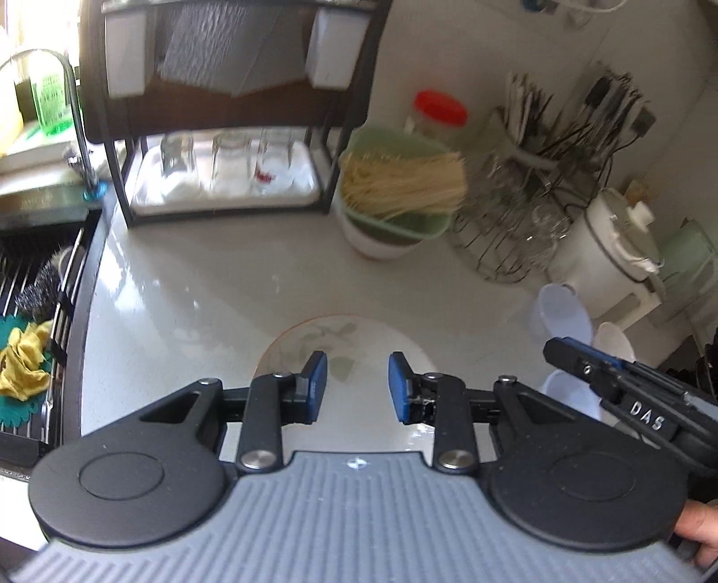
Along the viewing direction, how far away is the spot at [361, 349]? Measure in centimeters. 35.0 centimeters, roughly.
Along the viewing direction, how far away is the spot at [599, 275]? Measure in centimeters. 45.5 centimeters, roughly.
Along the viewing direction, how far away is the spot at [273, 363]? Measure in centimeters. 30.2 centimeters, roughly.
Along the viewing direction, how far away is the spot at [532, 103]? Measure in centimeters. 46.1 centimeters, roughly.
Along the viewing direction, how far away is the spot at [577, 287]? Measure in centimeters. 49.5 centimeters, roughly.
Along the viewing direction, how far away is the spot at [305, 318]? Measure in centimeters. 38.7 centimeters, roughly.
